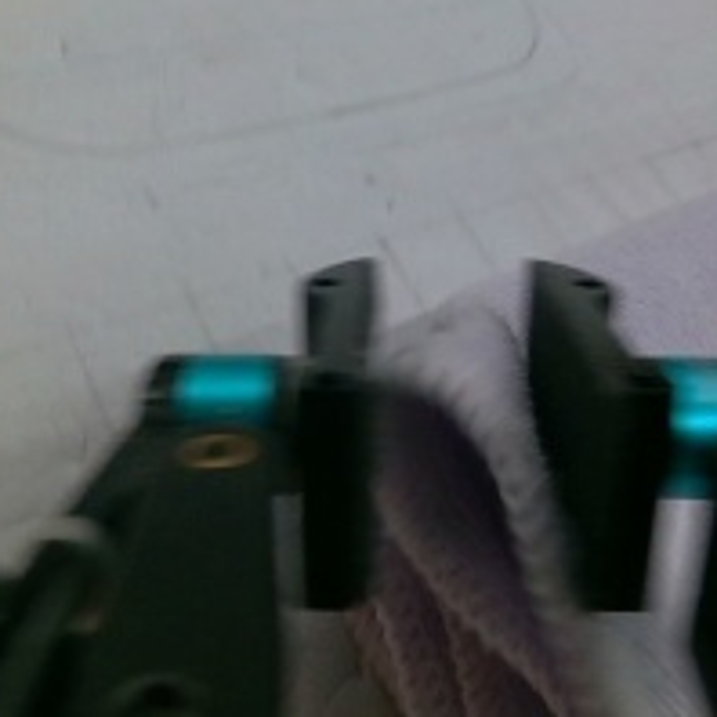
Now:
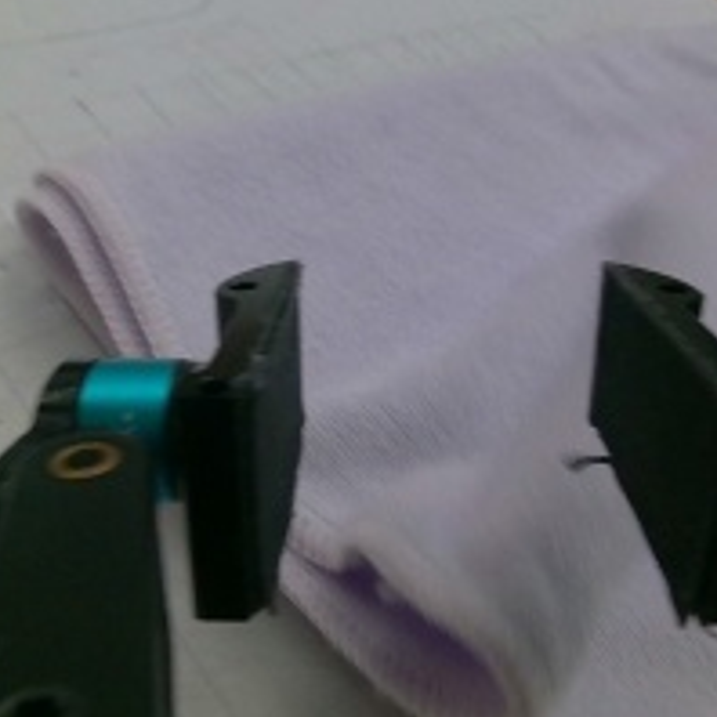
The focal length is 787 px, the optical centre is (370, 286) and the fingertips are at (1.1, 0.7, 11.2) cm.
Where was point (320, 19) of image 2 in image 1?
[677, 80]
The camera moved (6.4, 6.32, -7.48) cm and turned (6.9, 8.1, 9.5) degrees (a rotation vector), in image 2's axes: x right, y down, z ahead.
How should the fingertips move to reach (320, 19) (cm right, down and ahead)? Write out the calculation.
Match in image 1: (677, 80)
Lens distortion: small
With the camera's turn undone = (677, 80) rotated by (-6.9, -8.1, -9.5) degrees = (521, 149)
Parallax in x = 521 - 320 = 201 px
Pixels from centre = 521 - 370 = 151 px
Depth = (focal length · move right - pixels from centre · move ahead) / parallax = (787 · 6.4 - 151 · (-7.48)) / 201 = (5036.8 - (-1129.48)) / 201 = 6166.28 / 201 = 30.7 cm
Right of the camera = (x - centre x) · depth / focal length = (320 - 370) · 30.7 / 787 = -2.0 cm
Down from the camera = (y - centre y) · depth / focal length = (19 - 286) · 30.7 / 787 = -10.4 cm
Offset = (right, down, depth) - fingertips = (-2.0, -10.4, 30.7) - (1.1, 0.7, 11.2) = (-3.1, -11.1, 19.5) cm
Between the fingers? no
